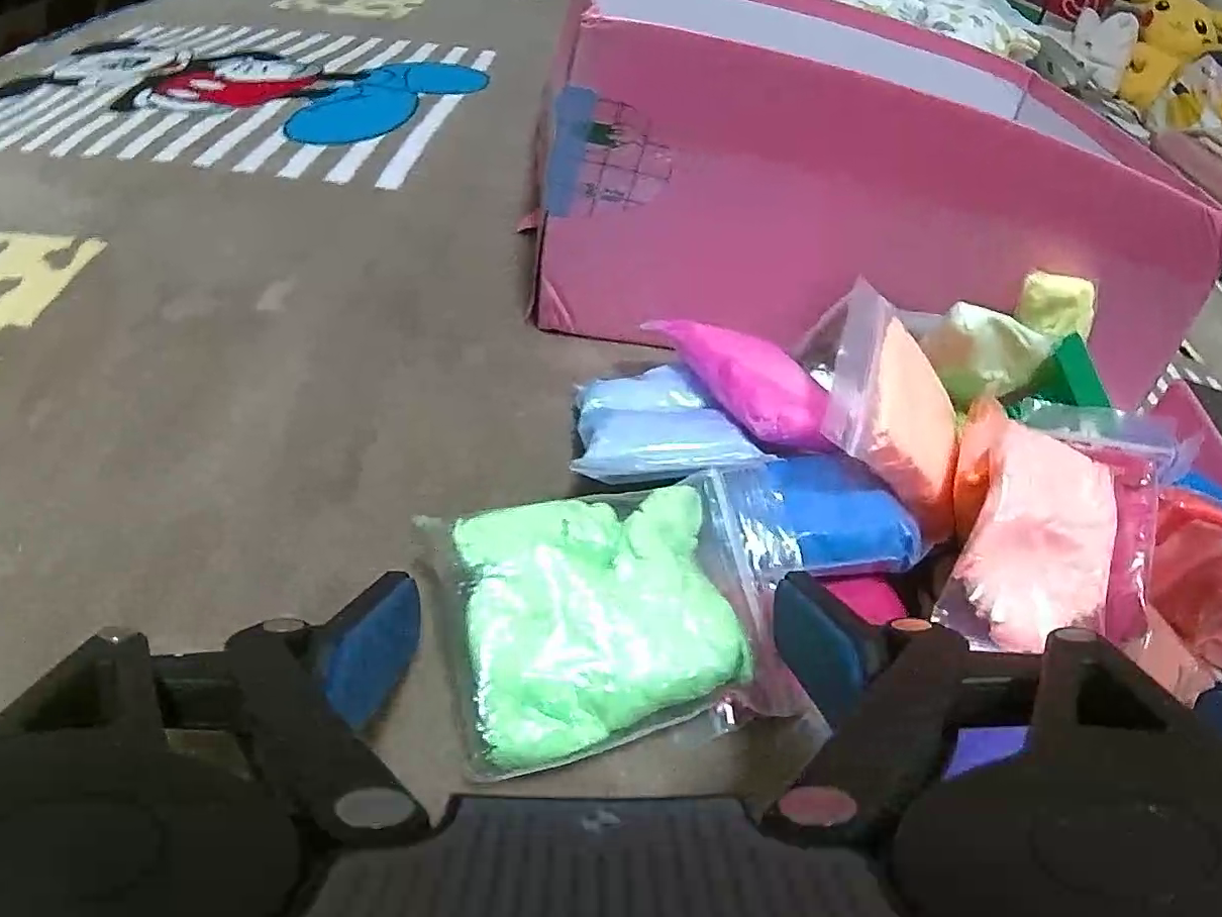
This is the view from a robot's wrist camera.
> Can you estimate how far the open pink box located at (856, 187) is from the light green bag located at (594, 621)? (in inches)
6.1
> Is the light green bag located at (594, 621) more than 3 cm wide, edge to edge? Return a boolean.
True
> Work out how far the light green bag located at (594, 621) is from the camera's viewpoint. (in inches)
5.8
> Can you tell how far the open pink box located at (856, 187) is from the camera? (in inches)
8.6
